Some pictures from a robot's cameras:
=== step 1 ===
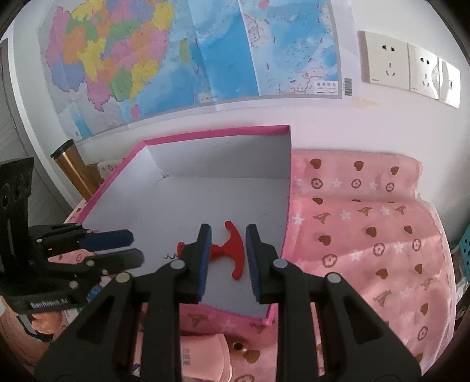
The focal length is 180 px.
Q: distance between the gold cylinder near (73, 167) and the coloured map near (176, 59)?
0.402 meters.

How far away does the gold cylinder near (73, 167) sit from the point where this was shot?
0.369 meters.

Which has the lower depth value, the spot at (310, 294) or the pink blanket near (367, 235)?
The spot at (310, 294).

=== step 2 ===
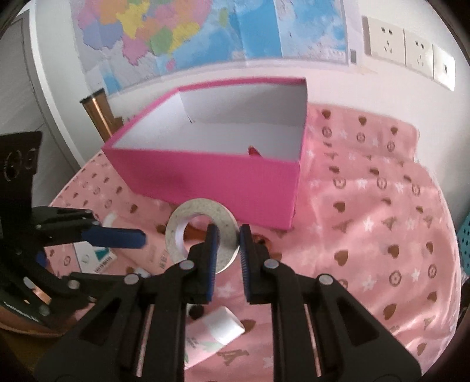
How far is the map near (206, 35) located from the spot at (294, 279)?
0.434 meters.

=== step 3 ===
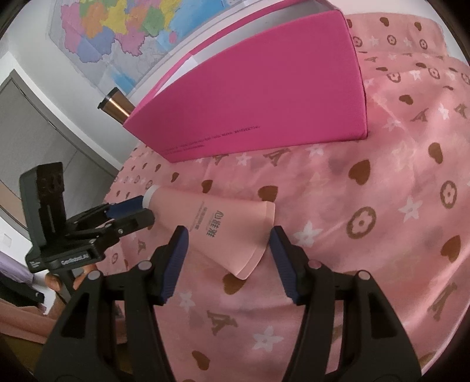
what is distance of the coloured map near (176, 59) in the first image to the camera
0.246 meters.

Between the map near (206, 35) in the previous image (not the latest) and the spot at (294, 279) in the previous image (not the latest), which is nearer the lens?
The spot at (294, 279) in the previous image (not the latest).

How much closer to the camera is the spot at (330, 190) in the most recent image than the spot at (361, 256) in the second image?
0.034 meters.

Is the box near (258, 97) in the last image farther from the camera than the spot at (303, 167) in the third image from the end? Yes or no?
No.

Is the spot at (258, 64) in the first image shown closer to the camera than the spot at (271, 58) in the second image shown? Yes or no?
Yes.

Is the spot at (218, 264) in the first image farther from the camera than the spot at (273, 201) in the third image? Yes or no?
Yes.

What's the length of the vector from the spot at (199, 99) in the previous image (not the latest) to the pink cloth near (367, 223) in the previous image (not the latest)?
0.401 meters.

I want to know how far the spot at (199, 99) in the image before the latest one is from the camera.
0.380 meters.

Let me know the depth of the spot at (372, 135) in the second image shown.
0.270 meters.

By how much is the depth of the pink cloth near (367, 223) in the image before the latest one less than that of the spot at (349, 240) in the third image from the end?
0.030 meters.

